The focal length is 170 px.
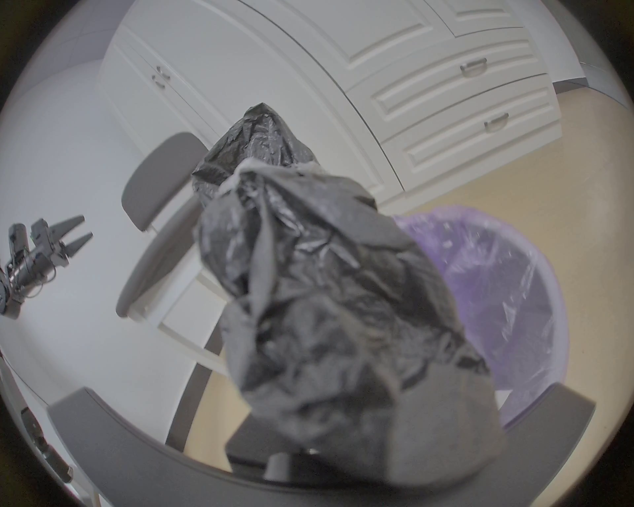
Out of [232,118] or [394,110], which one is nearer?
[394,110]

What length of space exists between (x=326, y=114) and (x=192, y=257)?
501mm

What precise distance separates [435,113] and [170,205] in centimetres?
90.6

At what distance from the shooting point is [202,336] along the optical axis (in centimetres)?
72.3

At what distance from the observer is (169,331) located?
0.265 metres

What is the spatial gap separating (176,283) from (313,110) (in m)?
0.550

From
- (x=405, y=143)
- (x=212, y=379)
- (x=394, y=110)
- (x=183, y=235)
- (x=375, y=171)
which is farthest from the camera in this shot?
(x=212, y=379)

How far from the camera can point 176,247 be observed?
0.228m

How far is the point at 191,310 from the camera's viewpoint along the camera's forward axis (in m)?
0.734

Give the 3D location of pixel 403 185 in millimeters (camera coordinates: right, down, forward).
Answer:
(288, -228, 507)

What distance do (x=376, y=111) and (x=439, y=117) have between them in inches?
7.31

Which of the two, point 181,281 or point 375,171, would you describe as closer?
point 181,281

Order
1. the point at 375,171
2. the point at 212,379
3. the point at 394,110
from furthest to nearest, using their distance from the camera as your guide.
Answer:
the point at 212,379, the point at 375,171, the point at 394,110

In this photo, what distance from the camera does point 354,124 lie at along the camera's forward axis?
16.44 inches

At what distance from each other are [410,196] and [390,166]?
13.9 cm

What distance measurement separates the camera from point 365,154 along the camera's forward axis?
472 millimetres

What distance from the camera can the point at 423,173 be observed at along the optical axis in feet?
1.526

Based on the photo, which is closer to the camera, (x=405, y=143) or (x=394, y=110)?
(x=394, y=110)

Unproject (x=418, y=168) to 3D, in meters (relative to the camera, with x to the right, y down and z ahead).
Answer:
(0.322, -0.269, 0.460)

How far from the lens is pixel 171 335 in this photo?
0.858ft

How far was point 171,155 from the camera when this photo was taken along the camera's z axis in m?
0.441

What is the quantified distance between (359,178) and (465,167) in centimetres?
37.3

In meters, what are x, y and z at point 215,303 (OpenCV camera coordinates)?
(-0.561, 0.275, 0.852)
